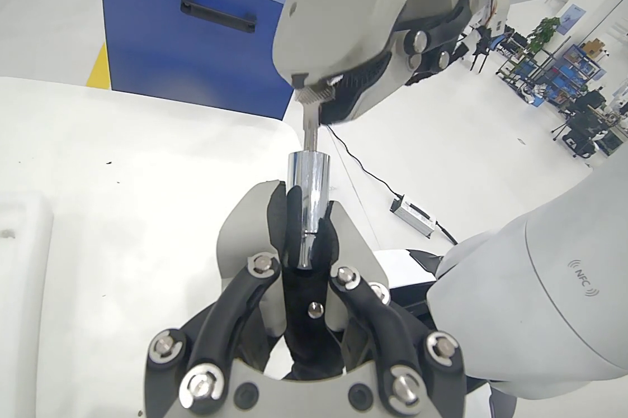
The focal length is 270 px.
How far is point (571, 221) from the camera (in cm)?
28.0
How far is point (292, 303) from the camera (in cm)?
10.8
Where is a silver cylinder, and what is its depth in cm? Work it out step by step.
Pixel: (308, 169)
Endpoints: (308, 150), (308, 268)
Span in pixels = 268 - 150 = 118 px
Real span: about 5.0 cm
Distance from the camera = focal length * real span / span in pixels = 270 * 5.0 / 118 = 11.4 cm
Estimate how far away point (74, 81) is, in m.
1.231
